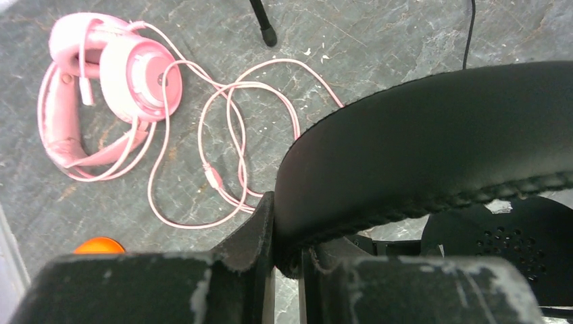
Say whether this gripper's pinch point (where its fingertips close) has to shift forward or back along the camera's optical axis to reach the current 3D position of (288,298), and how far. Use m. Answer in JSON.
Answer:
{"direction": "forward", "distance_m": 0.208}

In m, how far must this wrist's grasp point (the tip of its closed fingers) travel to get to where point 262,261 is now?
0.08

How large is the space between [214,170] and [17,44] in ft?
1.35

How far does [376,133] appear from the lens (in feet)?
0.23

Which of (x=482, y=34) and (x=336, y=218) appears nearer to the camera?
(x=336, y=218)

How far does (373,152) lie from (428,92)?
0.02 m

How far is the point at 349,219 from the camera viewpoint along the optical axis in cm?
6.8

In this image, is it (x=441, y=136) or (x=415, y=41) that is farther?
(x=415, y=41)

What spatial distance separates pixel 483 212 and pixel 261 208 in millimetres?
135

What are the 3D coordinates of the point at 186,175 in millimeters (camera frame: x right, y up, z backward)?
(-141, -18, -395)

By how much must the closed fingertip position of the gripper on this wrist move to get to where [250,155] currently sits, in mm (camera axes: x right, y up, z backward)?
(-52, 28, -237)

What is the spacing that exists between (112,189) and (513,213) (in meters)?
0.45

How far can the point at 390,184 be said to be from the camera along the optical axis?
6.4cm

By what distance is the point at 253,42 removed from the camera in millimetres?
407

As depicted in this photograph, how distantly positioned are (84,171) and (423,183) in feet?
1.58

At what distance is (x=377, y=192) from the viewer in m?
0.07

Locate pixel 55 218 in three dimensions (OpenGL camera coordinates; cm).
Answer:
(-33.7, -8.0, -41.4)

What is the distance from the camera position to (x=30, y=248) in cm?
41.4

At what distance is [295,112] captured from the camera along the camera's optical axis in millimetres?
386

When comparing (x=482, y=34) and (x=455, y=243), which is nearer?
(x=455, y=243)

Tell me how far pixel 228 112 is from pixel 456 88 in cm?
33.0

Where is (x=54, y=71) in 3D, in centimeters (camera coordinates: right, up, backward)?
(-32.1, 12.4, -39.2)

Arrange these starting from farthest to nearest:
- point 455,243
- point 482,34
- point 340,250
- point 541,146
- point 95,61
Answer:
point 482,34
point 95,61
point 455,243
point 340,250
point 541,146

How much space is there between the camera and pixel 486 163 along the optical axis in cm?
5.7

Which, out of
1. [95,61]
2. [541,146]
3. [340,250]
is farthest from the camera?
[95,61]

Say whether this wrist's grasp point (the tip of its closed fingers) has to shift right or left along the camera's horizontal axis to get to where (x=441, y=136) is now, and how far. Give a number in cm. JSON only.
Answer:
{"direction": "right", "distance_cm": 3.4}

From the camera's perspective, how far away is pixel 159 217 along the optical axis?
385mm
